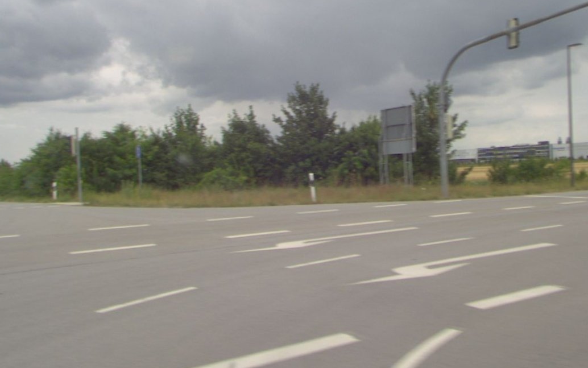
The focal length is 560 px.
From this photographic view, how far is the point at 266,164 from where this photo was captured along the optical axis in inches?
1388

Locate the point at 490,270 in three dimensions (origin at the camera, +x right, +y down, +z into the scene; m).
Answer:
(2.61, 1.10, 7.35)

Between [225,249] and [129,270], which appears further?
[225,249]

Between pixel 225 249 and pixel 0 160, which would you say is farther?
pixel 0 160

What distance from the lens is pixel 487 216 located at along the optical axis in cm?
1425

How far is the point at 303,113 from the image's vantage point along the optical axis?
118 ft

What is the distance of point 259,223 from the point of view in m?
14.0

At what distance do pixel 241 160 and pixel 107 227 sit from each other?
21392 millimetres

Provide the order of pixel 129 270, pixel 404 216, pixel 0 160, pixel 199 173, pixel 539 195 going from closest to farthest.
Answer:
pixel 129 270 < pixel 404 216 < pixel 539 195 < pixel 199 173 < pixel 0 160

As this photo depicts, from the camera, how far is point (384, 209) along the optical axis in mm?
17473

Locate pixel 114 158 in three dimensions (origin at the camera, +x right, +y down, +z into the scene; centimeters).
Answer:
(-1068, -147, 3375)

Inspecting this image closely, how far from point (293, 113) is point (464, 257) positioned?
28.2 meters

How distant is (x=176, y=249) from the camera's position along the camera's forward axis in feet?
32.2

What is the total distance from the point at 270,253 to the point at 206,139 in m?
26.8

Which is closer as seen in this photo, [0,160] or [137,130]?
[137,130]

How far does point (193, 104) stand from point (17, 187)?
15.2 meters

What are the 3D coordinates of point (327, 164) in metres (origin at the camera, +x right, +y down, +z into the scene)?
(2.12, -1.18, 34.62)

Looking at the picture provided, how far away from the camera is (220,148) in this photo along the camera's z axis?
3619cm

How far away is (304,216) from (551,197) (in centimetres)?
1150

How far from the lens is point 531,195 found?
75.6 feet

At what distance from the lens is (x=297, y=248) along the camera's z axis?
9.59m

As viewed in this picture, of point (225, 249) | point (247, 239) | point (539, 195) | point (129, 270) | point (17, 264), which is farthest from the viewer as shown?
point (539, 195)

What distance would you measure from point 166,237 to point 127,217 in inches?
206
